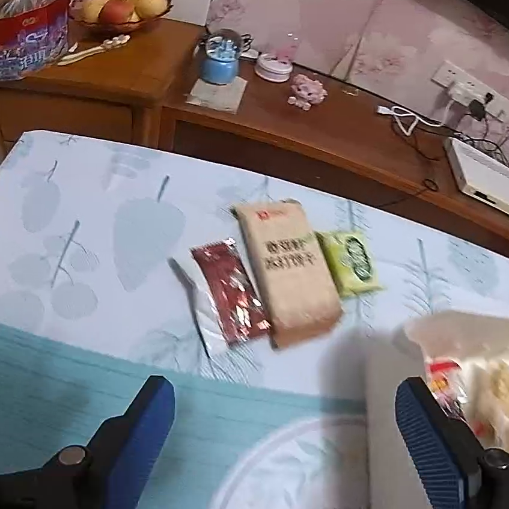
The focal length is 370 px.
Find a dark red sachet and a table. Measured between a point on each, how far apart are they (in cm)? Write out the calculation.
Dark red sachet: pixel (231, 292), depth ≈ 27.6 cm
Table: pixel (55, 217), depth ≈ 26.9 cm
Difference across the image ≈ 16.6 cm
Depth difference = 27.6 - 26.9 = 0.7 cm
Distance = √(difference across the image² + depth difference²) = √(16.6² + 0.7²) = 16.6 cm
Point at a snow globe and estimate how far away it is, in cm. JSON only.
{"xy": [222, 54], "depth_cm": 80.3}
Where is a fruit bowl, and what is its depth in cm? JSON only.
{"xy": [121, 9], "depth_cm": 59.9}
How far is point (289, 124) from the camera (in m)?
0.875
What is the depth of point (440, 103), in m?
1.074
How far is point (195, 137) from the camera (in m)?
0.882
